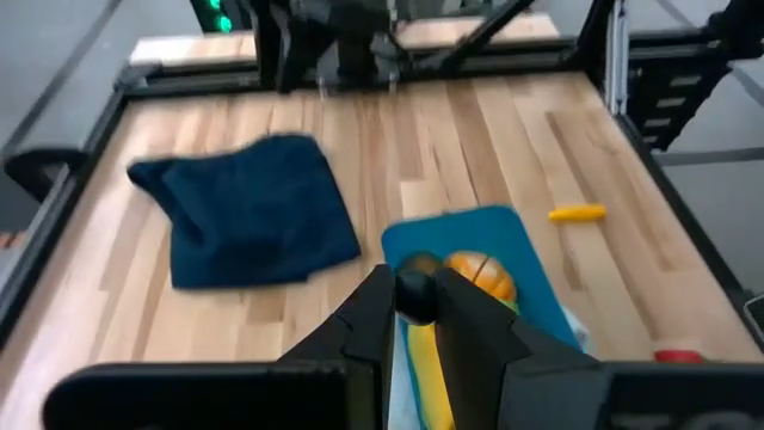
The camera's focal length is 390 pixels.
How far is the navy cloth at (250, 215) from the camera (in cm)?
44.0
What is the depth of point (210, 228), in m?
0.415
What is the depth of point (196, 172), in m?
0.478
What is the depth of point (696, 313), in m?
0.379
